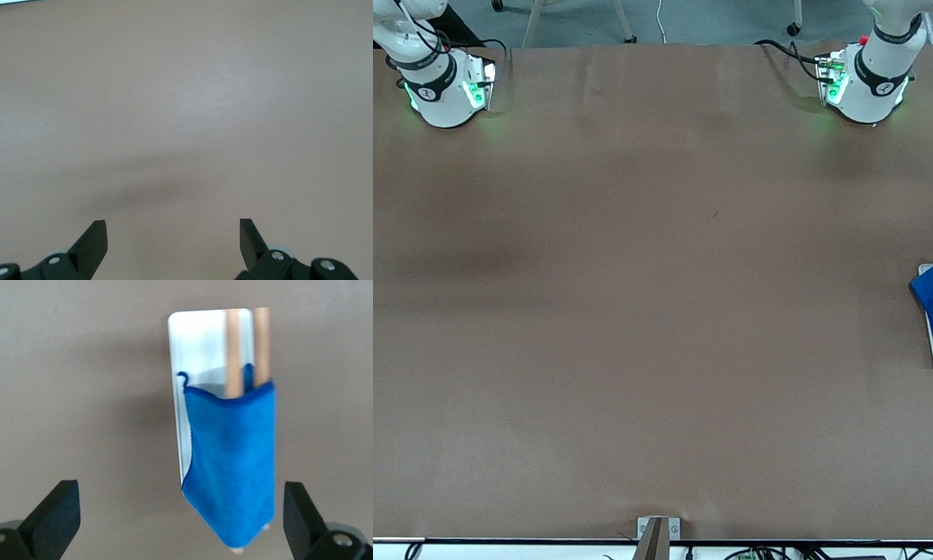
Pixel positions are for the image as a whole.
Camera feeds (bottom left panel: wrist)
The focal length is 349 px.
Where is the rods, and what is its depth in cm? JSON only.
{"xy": [262, 341], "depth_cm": 36.0}
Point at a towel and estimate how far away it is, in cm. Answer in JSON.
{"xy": [231, 462], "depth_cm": 34.1}
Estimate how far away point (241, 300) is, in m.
0.454
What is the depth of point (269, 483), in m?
0.364
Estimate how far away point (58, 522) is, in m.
0.129
